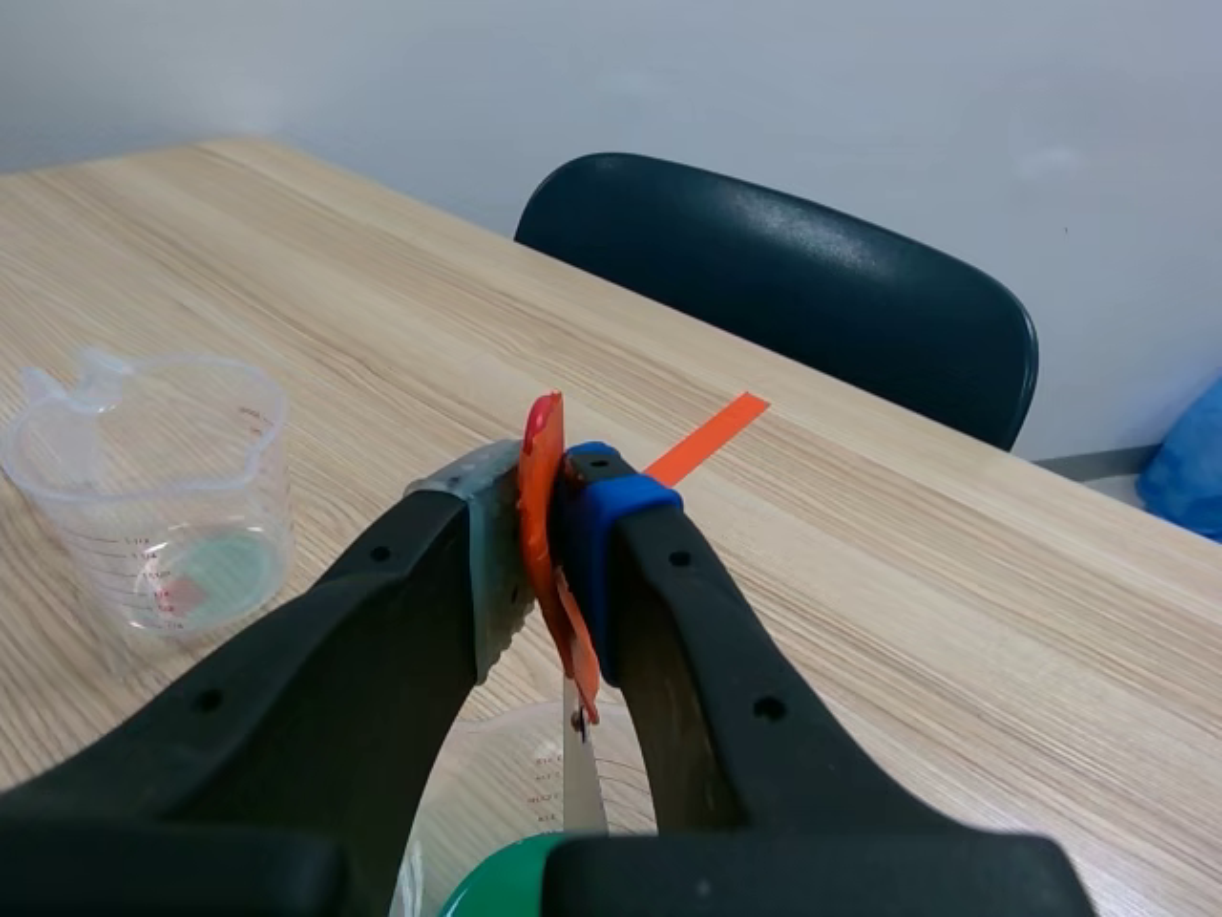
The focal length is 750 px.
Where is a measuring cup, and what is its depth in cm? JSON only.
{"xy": [149, 463], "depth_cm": 34.7}
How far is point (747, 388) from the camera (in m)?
0.504
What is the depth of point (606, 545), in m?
0.100
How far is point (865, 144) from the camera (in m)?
1.007
